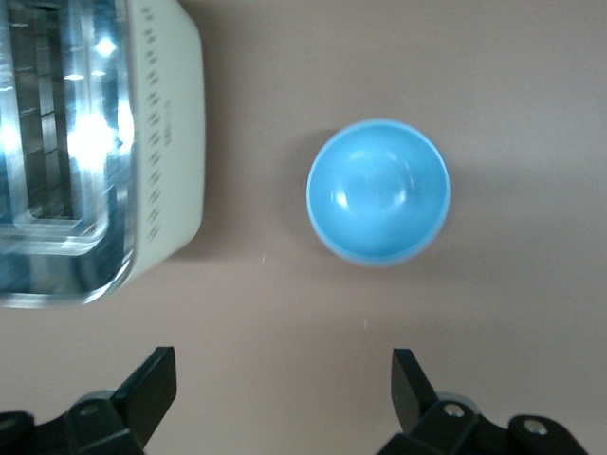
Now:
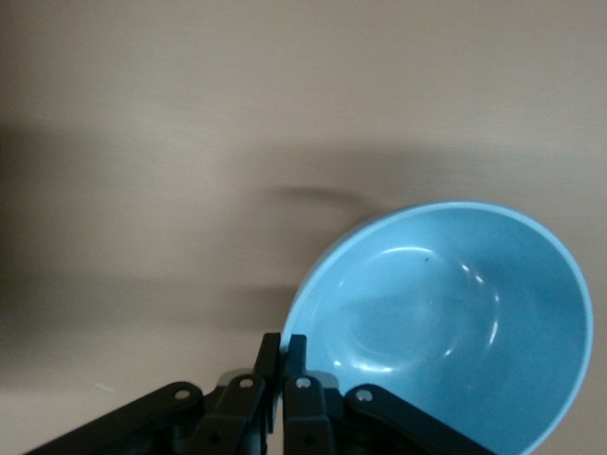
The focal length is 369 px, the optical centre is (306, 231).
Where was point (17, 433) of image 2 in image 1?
[217, 284]
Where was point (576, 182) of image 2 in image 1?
[525, 129]
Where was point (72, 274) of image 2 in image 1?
[248, 192]
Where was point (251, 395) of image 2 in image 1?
on the gripper
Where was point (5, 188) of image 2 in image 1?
[216, 148]
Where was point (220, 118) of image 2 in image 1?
[325, 105]
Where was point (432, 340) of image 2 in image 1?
[443, 212]
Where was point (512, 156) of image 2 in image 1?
[486, 116]
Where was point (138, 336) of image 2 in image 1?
[281, 226]
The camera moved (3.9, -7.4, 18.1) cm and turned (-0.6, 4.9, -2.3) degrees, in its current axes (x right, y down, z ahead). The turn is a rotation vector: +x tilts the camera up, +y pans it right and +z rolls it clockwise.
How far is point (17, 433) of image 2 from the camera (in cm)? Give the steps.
Match in image 1: (217, 284)
Lens distortion: small
Without the rotation = (217, 284) rotated by (0.6, -4.9, 2.3) degrees = (181, 277)
Disparity in x = 181 - 17 = 164 px
Pixels from centre = 181 - 306 = -125 px
Depth = (focal length × move right - pixels from centre × move ahead) / disparity = (369 × 3.9 - (-125) × 18.1) / 164 = (1439.1 - (-2262.5)) / 164 = 3701.6 / 164 = 22.6 cm
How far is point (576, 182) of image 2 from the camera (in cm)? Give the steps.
Match in image 1: (525, 129)
Lens distortion: small
Without the rotation = (525, 129) rotated by (0.6, -4.9, 2.3) degrees = (489, 137)
Disparity in x = 489 - 576 = -87 px
Pixels from centre = 489 - 306 = 183 px
Depth = (focal length × move right - pixels from centre × move ahead) / disparity = (369 × 3.9 - 183 × 18.1) / (-87) = (1439.1 - 3312.3) / (-87) = -1873.2 / (-87) = 21.5 cm
